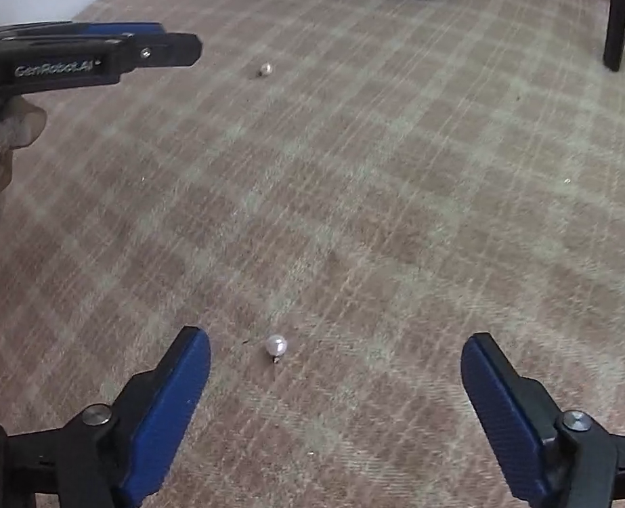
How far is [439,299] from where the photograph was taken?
171mm

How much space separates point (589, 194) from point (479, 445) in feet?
0.451

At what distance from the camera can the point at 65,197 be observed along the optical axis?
0.813 ft

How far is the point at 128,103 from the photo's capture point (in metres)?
0.285

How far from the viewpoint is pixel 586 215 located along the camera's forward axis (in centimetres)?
17.4

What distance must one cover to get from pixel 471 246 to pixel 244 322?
0.353 ft

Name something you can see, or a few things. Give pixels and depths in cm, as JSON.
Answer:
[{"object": "blanket", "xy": [395, 171], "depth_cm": 20.8}]

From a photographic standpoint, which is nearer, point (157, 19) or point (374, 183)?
point (374, 183)

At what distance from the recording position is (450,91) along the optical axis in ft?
0.769

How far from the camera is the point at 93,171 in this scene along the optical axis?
0.833 feet

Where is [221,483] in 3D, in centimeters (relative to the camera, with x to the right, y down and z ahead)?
(-3.7, 9.3, 14.8)

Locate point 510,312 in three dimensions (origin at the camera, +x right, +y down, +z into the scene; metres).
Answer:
(0.083, 0.026, 0.162)

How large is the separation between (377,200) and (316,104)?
8.5 cm

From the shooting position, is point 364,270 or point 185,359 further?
point 364,270

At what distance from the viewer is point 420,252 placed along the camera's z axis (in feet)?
0.603

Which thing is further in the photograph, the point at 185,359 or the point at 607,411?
the point at 607,411

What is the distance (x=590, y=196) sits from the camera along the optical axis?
17.9 centimetres

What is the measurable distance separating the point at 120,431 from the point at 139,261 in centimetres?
15.2
